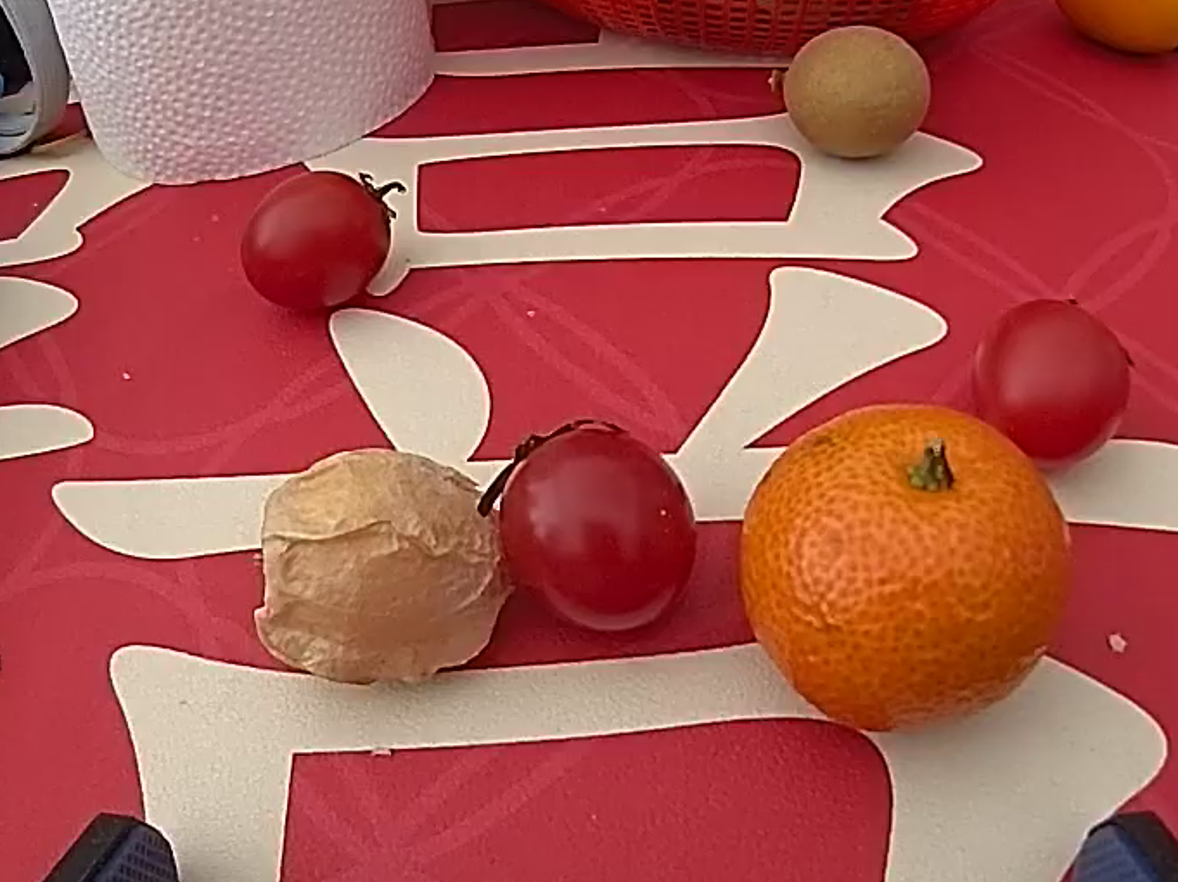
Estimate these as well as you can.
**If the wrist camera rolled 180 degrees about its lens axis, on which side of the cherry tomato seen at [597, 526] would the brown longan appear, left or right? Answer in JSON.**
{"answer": "left"}

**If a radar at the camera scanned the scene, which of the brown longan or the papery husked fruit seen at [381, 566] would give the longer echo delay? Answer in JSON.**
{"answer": "the brown longan"}

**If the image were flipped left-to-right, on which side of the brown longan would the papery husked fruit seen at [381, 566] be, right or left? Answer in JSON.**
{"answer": "right"}

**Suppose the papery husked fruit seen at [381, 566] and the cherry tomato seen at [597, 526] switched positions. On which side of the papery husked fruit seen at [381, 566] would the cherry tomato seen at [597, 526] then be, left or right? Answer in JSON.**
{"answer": "left"}

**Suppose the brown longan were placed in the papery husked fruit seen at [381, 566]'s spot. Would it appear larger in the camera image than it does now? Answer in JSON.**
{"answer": "yes"}

